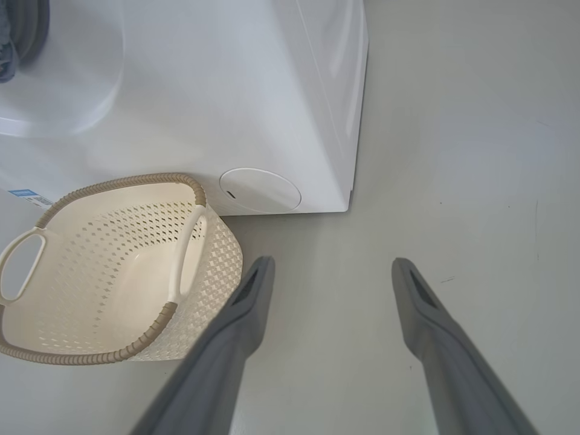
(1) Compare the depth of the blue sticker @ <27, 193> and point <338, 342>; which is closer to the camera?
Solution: point <338, 342>
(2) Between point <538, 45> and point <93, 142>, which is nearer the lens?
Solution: point <93, 142>
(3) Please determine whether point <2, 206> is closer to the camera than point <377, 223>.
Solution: no
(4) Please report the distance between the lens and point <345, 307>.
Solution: 358 mm
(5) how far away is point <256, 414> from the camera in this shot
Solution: 339 mm
